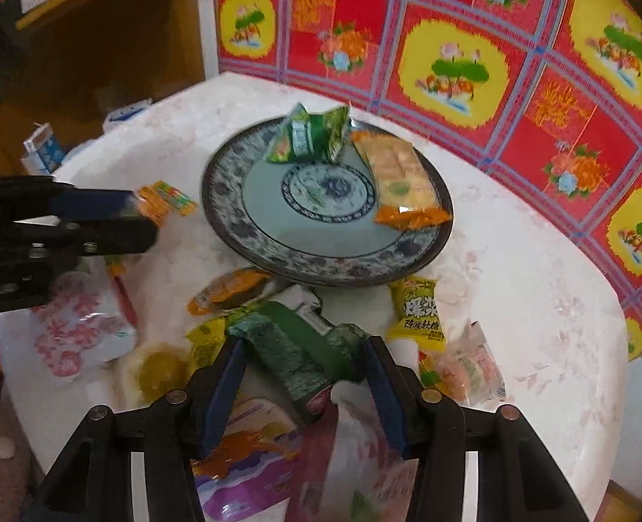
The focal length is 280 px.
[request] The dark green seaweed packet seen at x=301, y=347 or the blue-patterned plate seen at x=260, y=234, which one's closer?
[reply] the dark green seaweed packet
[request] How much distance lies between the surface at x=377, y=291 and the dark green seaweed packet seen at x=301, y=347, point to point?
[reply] about 6.7 centimetres
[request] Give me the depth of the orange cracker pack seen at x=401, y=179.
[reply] about 17.7 centimetres
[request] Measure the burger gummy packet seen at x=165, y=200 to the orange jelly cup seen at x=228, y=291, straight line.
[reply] about 6.4 centimetres
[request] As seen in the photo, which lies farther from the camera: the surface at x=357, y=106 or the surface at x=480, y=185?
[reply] the surface at x=357, y=106
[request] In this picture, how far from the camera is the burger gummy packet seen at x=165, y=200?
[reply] about 13.4 centimetres
